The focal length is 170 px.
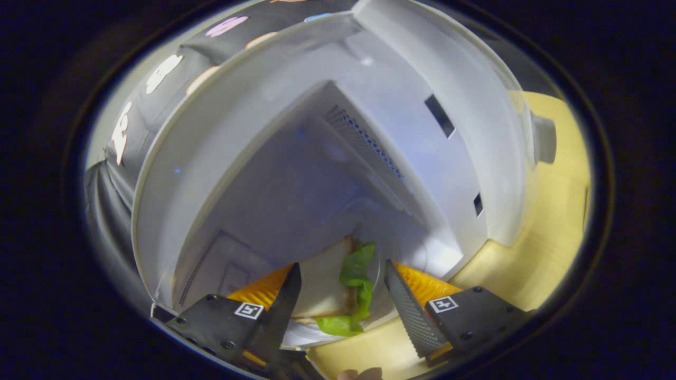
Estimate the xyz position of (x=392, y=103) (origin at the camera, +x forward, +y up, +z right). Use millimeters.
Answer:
(63, 46, 24)

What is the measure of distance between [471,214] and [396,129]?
10.4cm

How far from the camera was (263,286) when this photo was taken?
87mm

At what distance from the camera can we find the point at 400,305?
0.273 ft

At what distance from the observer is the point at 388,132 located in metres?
0.07

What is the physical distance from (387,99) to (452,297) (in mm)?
118

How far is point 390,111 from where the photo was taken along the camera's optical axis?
65 millimetres

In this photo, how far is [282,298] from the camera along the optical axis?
3.12 inches

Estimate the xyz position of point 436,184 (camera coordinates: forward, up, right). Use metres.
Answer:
(0.086, 0.006, 0.057)

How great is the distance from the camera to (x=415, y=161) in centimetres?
7.8

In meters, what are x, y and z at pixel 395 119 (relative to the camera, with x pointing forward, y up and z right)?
(0.067, 0.038, 0.026)

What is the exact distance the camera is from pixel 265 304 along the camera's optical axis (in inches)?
2.62

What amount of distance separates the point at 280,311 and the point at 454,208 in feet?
0.44

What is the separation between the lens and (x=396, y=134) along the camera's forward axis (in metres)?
0.07

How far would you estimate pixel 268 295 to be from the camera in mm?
77
